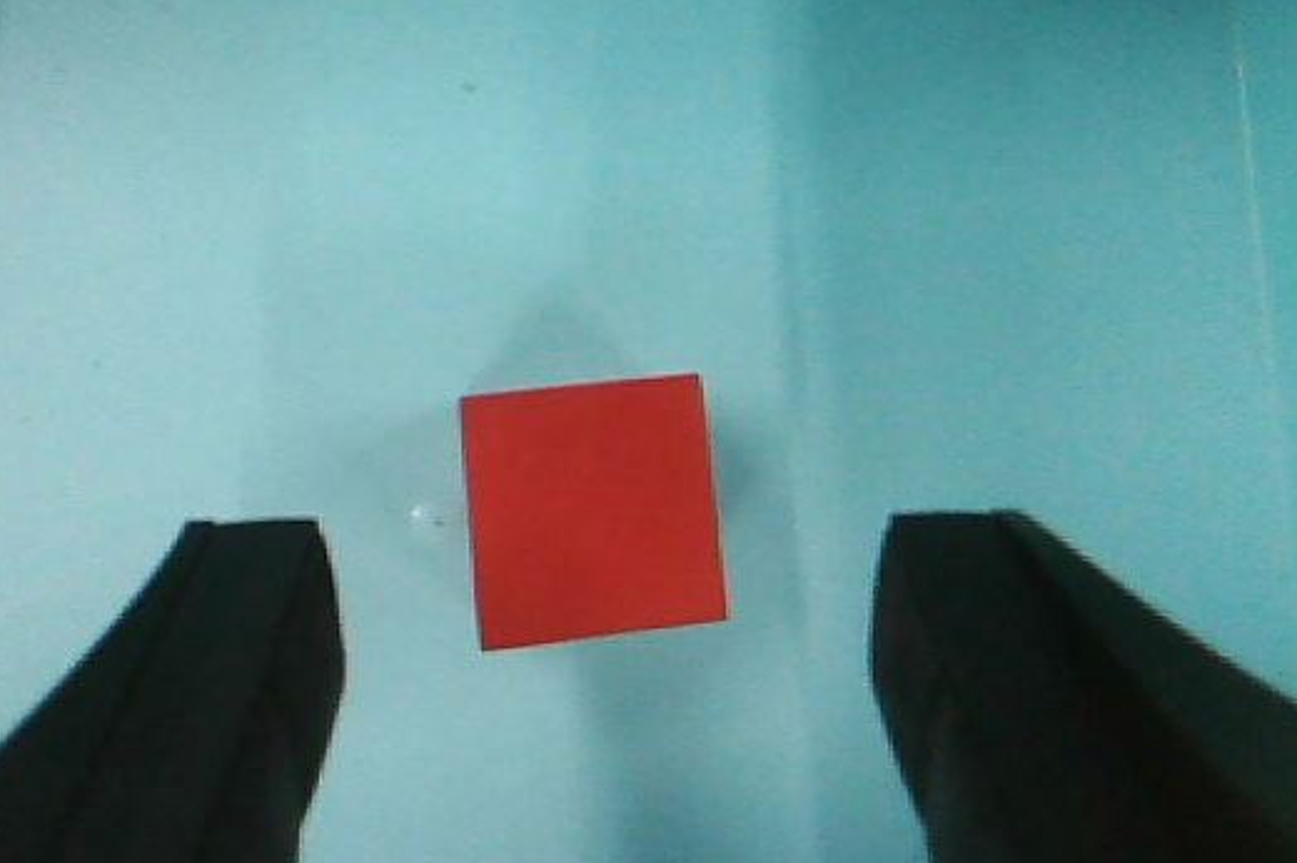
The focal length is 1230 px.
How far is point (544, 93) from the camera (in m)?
0.223
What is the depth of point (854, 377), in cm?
22.6
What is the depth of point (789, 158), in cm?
22.8
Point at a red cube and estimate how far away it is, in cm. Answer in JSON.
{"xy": [594, 510], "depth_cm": 17.2}
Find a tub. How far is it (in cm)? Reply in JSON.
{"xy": [983, 158], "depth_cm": 23.4}
